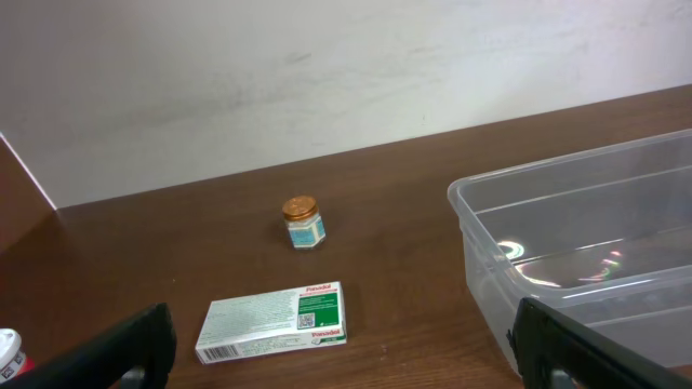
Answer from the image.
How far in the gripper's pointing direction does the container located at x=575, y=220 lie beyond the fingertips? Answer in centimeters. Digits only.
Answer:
20.8
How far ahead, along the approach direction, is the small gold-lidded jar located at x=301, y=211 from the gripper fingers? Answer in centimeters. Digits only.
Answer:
27.3
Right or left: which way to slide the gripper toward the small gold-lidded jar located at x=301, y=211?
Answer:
left
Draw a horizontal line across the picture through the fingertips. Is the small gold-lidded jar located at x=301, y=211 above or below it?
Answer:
above
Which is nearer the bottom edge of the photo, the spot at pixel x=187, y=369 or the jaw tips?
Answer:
the spot at pixel x=187, y=369
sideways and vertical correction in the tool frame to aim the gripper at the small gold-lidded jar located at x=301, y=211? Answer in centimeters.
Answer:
left: 5.1 / down: 11.6
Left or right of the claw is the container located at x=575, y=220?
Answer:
right
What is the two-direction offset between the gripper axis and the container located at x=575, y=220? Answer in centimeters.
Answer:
right: 21.1 / down: 9.0
